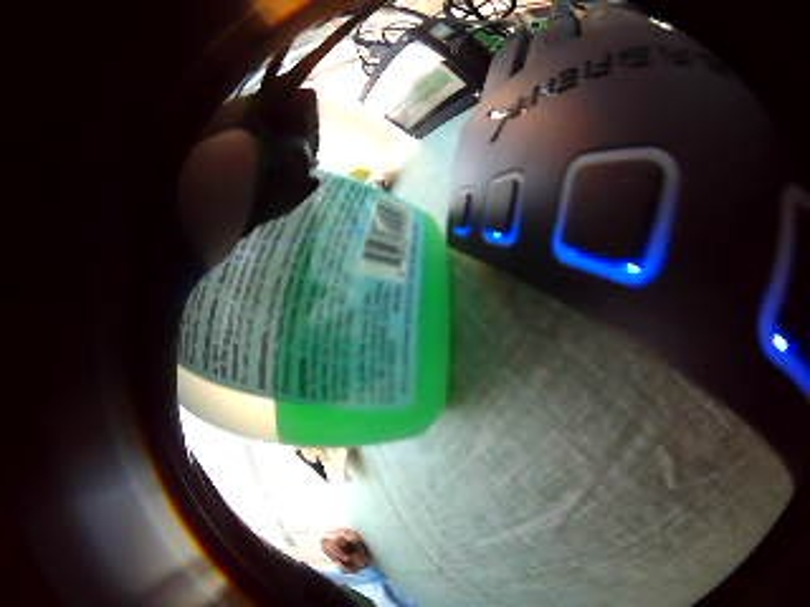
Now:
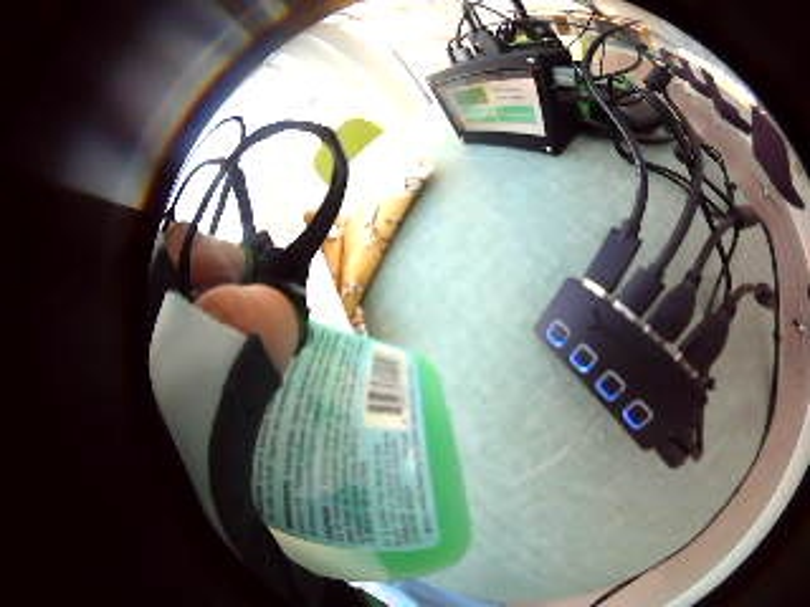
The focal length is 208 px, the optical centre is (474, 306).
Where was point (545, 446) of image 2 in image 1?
[522, 475]
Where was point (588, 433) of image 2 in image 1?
[607, 443]
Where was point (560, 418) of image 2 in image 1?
[539, 416]
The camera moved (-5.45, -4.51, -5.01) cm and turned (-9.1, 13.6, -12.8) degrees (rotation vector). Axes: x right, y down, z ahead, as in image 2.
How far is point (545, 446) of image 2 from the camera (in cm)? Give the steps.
Match in image 1: (522, 475)
Lens distortion: too large to triangulate
Depth by eye ≈ 10.8 cm
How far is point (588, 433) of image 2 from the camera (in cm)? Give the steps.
Match in image 1: (607, 443)
Lens distortion: too large to triangulate
Depth by eye ≈ 9.9 cm
